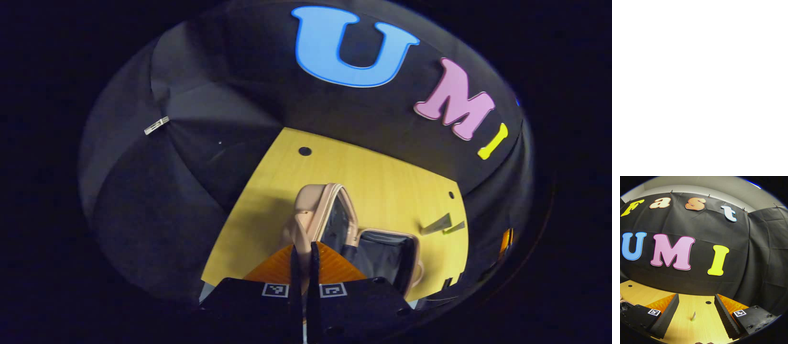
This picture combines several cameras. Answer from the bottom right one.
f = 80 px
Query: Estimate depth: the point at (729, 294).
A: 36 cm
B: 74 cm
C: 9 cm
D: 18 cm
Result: B
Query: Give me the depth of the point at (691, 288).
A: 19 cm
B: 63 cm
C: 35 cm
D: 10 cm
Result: B
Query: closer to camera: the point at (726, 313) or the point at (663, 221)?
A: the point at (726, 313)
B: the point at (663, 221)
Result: A
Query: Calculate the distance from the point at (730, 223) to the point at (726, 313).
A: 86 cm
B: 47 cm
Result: A
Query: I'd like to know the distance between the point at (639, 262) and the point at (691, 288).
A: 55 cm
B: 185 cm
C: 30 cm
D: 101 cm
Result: A
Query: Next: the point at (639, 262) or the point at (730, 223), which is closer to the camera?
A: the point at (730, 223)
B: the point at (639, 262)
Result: B
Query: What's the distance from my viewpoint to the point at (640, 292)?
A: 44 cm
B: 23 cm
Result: A
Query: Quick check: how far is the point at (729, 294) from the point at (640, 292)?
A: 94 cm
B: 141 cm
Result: A
